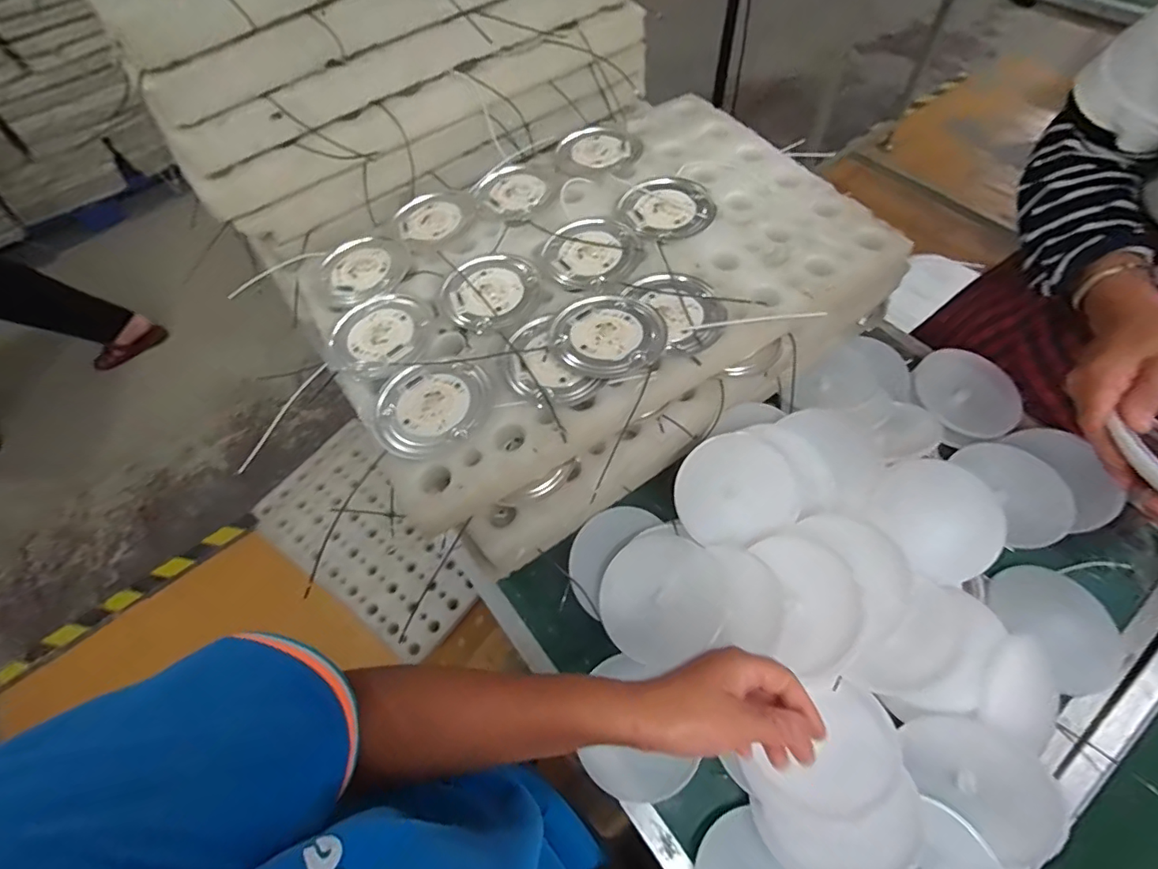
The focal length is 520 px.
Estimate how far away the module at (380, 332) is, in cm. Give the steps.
Opposite edges: (329, 338), (428, 338)
Real size ≈ 9.6 cm
Size in pixels = 428 − 329 = 99 px
Depth = focal length × real size / size in pixels = 520 × 9.6 / 99 = 50.4 cm
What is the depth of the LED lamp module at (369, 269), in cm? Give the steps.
Opposite edges: (322, 289), (406, 251)
Real size ≈ 9.7 cm
Size in pixels = √((406 − 322)² + (289 − 251)²) = 92 px
Depth = focal length × real size / size in pixels = 520 × 9.7 / 92 = 54.8 cm
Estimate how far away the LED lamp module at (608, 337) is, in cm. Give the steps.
Opposite edges: (549, 337), (667, 337)
Real size ≈ 10.8 cm
Size in pixels = 667 − 549 = 118 px
Depth = focal length × real size / size in pixels = 520 × 10.8 / 118 = 47.6 cm
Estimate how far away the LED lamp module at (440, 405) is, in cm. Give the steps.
Opposite edges: (375, 405), (491, 404)
Real size ≈ 10.1 cm
Size in pixels = √((491 − 375)² + (405 − 404)²) = 116 px
Depth = focal length × real size / size in pixels = 520 × 10.1 / 116 = 45.3 cm
